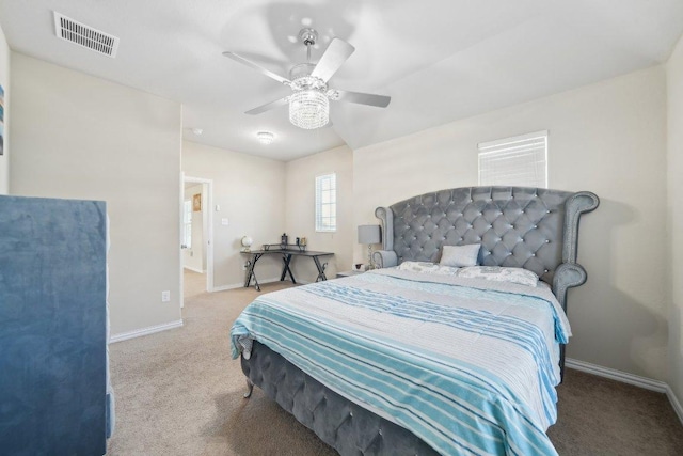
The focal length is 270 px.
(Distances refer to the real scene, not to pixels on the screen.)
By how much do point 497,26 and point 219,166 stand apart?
4.76 metres

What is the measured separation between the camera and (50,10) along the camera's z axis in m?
1.98

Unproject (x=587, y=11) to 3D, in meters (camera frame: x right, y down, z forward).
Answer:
(1.75, -1.54, 1.93)

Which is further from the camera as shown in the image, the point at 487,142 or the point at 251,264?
the point at 251,264

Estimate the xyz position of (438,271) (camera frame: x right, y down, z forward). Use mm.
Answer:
(1004, 455, 2824)

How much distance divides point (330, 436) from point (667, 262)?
2804 mm

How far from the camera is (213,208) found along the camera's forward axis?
518 cm

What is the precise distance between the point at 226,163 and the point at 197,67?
282 centimetres

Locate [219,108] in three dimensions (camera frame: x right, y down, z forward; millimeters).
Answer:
(-1590, -1555, 3533)

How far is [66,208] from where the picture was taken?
1.35 m

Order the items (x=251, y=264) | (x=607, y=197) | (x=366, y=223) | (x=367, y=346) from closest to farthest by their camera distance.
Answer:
1. (x=367, y=346)
2. (x=607, y=197)
3. (x=366, y=223)
4. (x=251, y=264)

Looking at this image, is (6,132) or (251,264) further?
(251,264)

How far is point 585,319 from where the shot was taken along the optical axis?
2449 mm

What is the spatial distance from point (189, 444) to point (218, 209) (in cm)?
427

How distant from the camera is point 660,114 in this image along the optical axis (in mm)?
2174

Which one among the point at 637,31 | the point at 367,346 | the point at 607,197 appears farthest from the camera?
the point at 607,197

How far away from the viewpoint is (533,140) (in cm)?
278

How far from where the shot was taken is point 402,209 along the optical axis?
367 centimetres

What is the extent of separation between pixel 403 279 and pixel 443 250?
80cm

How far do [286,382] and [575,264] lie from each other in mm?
2491

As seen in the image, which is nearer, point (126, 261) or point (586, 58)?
point (586, 58)

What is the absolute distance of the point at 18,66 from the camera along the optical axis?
8.18 feet

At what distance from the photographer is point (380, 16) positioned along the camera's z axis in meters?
2.00
